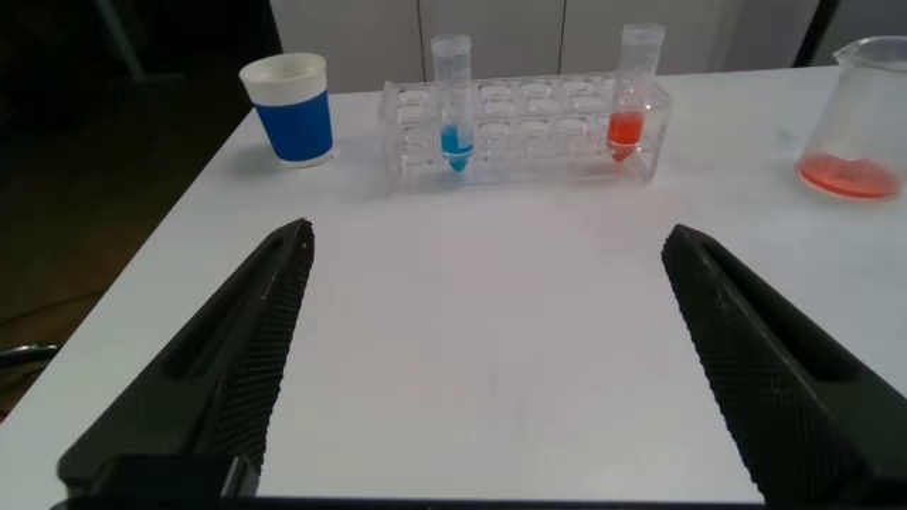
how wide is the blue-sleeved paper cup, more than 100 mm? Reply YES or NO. NO
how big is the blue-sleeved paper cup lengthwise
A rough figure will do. Around 106 mm
